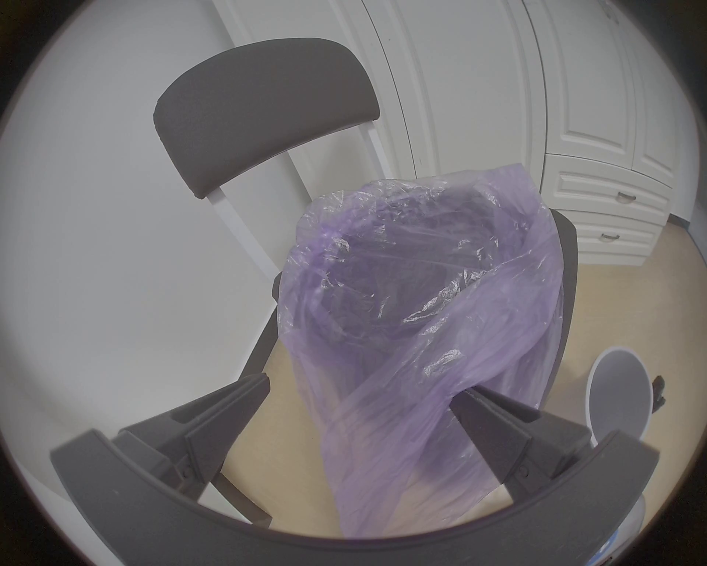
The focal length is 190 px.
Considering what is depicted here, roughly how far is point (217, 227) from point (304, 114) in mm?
513

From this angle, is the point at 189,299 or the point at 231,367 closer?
the point at 189,299

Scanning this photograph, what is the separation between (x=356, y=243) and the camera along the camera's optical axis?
23.3cm

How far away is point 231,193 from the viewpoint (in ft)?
1.94

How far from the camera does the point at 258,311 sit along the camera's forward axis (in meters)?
0.73

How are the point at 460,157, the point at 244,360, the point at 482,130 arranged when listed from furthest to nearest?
the point at 244,360
the point at 460,157
the point at 482,130

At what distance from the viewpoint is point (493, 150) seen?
38.2 centimetres

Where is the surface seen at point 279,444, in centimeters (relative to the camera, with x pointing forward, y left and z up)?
(49.1, 24.1, -53.0)

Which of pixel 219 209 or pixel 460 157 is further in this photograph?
pixel 460 157

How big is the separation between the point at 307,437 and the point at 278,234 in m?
0.81

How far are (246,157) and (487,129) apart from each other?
1.872ft

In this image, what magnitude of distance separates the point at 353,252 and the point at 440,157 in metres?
0.47

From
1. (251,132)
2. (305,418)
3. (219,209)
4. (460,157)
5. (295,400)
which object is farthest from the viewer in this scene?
(295,400)

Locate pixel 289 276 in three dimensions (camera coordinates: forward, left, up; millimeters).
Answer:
(189, 64, 8)

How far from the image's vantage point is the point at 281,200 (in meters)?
0.82

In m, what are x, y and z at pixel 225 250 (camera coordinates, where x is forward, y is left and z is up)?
(0.595, 0.450, 0.119)

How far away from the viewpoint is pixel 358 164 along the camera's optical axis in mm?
544

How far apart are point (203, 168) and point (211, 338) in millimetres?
558

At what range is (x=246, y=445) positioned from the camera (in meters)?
0.50

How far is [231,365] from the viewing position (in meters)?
0.59

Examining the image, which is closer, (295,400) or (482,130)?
(482,130)

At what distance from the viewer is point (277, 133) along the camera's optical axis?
229 mm

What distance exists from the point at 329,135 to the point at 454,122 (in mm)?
362
